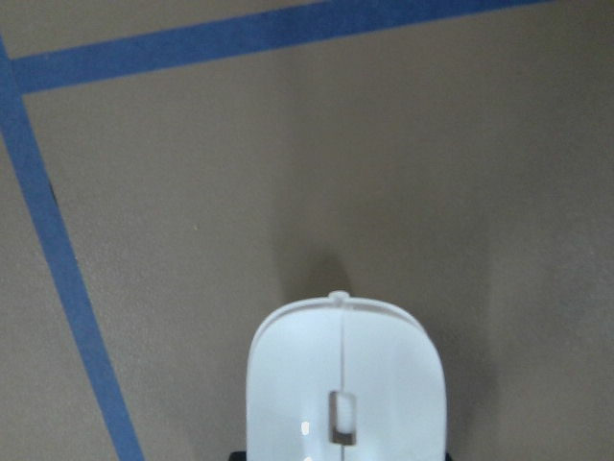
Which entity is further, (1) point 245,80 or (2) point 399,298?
(2) point 399,298

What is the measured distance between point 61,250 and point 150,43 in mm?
74

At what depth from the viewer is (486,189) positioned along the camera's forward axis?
5.58 inches

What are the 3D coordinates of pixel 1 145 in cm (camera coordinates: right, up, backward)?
(-9.6, 2.7, -13.9)

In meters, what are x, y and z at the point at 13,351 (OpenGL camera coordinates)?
(-0.108, -0.044, -0.164)

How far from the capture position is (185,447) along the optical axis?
0.177 m

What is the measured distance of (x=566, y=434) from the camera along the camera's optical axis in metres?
0.170

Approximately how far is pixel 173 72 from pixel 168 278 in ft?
0.220

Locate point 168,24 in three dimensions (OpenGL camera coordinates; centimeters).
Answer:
(-4.0, 6.0, -12.8)

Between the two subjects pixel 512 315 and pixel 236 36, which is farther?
pixel 512 315

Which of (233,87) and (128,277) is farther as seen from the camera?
(128,277)

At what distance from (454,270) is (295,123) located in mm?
72

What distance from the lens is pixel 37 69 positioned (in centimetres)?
13.2

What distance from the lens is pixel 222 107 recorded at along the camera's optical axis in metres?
0.135

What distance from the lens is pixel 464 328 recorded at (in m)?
0.157

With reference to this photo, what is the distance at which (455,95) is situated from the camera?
13.3 centimetres

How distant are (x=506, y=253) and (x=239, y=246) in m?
0.089

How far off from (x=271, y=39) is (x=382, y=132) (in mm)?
42

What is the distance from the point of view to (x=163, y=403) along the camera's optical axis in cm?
17.1

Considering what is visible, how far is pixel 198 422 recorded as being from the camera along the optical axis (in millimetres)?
173

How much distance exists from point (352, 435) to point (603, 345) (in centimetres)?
9.9
